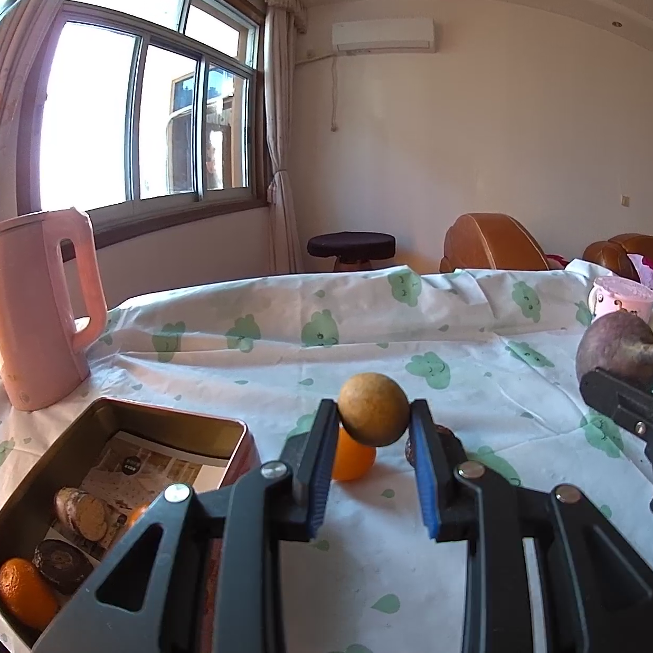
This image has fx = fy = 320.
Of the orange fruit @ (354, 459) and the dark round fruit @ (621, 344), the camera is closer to the dark round fruit.
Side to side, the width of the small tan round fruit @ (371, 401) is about 2.4 cm.
